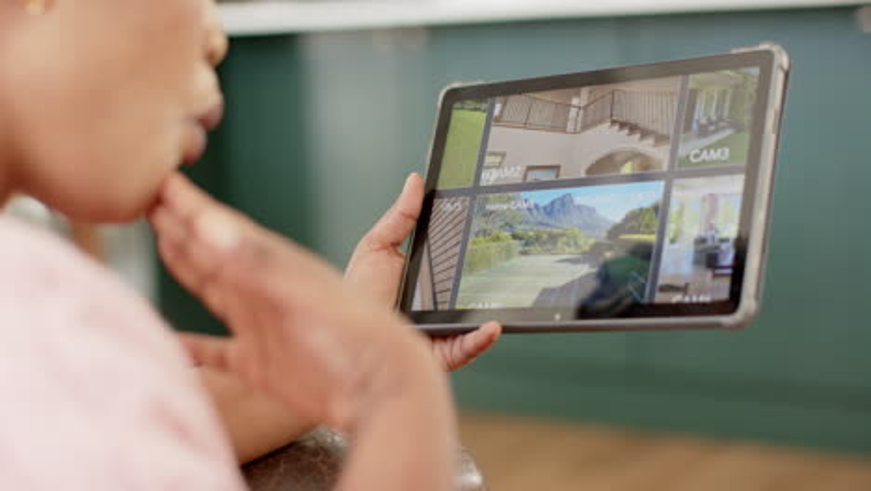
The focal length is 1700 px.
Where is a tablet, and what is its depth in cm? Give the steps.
Position in the image: (600, 198)
Edges: (410, 257), (775, 145)
Span in pixels = √((775 - 410)² + (257 - 145)²) = 382 px
Real span ≈ 24.0 cm
Depth = focal length × real span / span in pixels = 1700 × 24.0 / 382 = 106.8 cm
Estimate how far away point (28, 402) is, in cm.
69.2
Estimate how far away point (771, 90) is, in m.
1.039
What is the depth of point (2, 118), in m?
0.753
